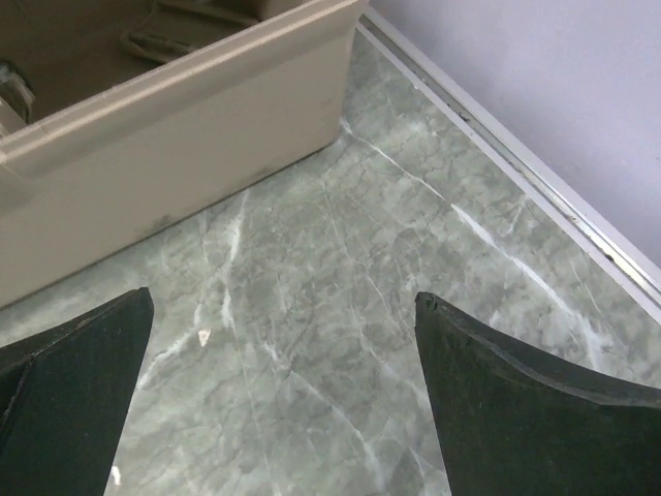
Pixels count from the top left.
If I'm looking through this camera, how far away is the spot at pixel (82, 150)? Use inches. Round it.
7 inches
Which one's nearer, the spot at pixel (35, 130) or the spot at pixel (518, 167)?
the spot at pixel (35, 130)
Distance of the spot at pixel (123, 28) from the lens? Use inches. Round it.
13 inches
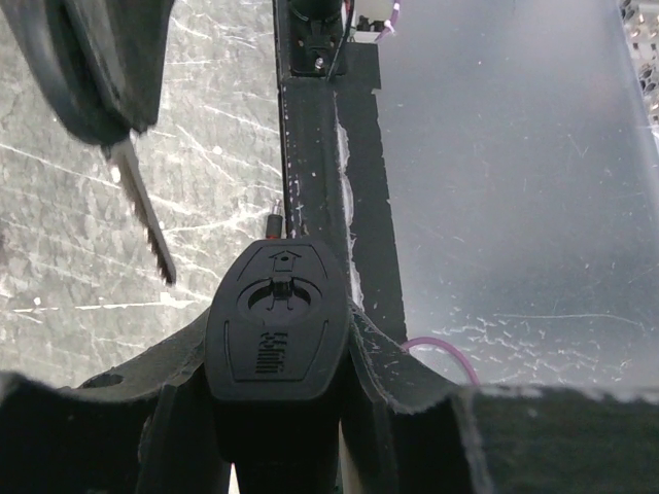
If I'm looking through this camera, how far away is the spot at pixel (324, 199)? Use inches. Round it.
20 inches
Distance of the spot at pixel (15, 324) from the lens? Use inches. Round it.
17 inches
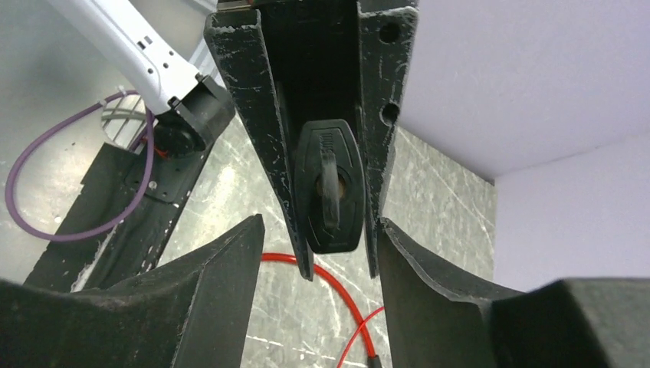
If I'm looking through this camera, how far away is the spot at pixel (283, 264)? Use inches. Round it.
22 inches
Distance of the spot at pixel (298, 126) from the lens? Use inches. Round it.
6 inches
